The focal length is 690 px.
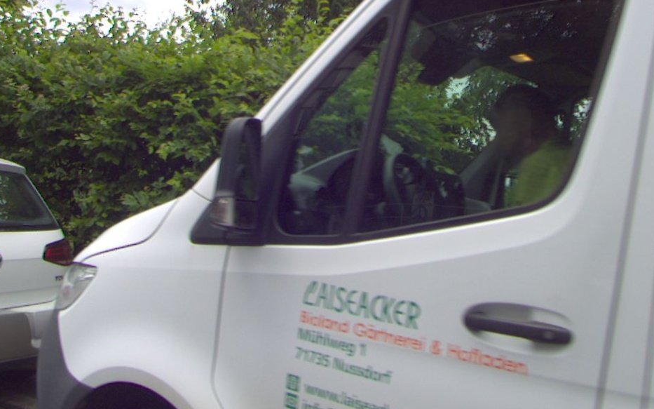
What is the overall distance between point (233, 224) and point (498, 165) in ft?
2.20

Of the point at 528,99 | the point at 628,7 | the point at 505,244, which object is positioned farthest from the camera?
the point at 528,99

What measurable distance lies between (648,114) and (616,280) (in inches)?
12.8

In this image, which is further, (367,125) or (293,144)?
(293,144)

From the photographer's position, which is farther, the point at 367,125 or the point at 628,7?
the point at 367,125

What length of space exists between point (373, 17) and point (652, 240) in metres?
0.95

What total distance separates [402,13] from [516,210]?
1.89 feet

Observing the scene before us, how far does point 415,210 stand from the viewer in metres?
1.91

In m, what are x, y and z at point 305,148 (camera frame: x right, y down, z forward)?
(-0.06, -0.16, 2.04)

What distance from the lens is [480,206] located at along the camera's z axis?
5.43 feet

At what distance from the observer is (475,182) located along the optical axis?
176cm

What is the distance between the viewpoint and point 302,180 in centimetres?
203

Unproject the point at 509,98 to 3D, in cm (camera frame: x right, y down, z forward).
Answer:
(53, -29, 200)

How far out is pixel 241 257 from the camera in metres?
2.01

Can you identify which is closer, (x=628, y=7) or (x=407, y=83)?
(x=628, y=7)

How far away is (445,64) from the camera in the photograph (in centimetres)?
272

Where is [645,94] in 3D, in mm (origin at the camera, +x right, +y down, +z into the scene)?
(632, -210, 1387)

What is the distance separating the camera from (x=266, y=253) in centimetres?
196

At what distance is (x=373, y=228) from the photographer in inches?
76.1

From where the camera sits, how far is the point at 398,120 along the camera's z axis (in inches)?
67.7

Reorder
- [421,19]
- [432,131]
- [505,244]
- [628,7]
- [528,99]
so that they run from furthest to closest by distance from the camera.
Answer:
[528,99] → [421,19] → [432,131] → [505,244] → [628,7]

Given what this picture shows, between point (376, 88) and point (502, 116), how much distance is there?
513mm

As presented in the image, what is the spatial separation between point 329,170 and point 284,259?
0.34 metres
